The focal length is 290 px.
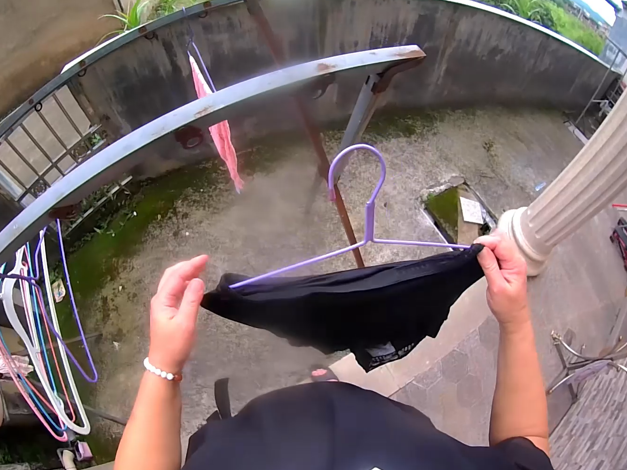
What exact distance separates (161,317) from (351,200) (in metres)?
1.642

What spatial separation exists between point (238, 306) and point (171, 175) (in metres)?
1.778

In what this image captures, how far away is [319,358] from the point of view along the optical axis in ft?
4.416

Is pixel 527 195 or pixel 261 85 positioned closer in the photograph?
pixel 261 85

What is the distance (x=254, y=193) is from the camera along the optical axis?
5.919ft

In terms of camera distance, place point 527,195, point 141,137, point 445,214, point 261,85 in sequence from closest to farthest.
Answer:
point 141,137
point 261,85
point 445,214
point 527,195

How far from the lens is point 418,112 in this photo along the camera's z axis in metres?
2.258

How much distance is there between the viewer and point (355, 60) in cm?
29.5

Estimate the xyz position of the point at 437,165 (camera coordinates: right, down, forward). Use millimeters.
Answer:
(970, -553, 2078)

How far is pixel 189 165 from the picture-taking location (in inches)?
73.60

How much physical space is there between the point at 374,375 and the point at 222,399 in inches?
43.19

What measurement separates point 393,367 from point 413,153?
5.153 feet

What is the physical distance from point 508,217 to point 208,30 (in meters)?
2.060

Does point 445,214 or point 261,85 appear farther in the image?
point 445,214

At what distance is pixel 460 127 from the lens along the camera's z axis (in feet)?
7.408

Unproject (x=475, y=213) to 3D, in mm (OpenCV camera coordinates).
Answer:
(1180, -175, 1875)

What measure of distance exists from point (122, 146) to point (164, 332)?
0.673 ft

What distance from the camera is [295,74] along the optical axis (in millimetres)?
274

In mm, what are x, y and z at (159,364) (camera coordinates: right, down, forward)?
(-175, 146, 273)

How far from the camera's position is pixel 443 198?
6.295 feet

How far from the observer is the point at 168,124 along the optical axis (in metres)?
0.239

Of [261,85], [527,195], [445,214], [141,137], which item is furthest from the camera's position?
[527,195]
